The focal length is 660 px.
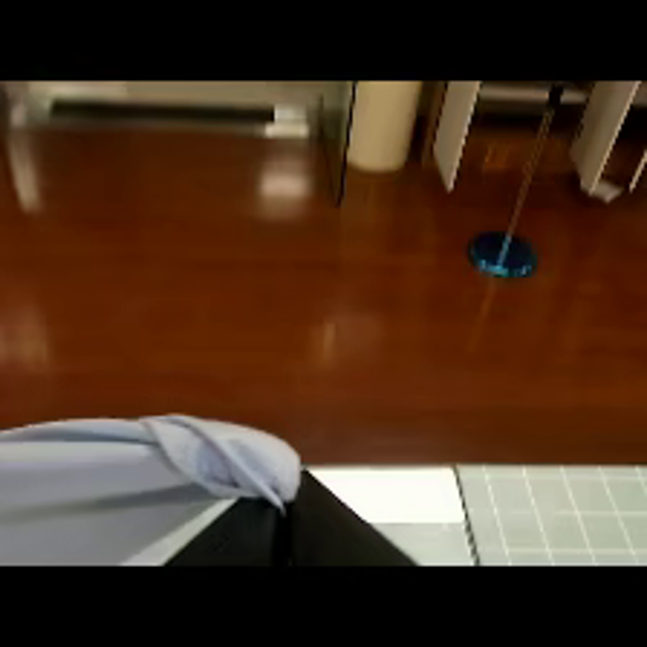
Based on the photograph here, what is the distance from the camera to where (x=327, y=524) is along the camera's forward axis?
15.5 cm
